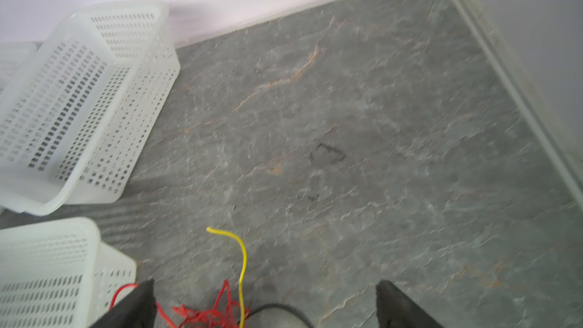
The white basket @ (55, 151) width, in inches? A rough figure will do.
14 inches
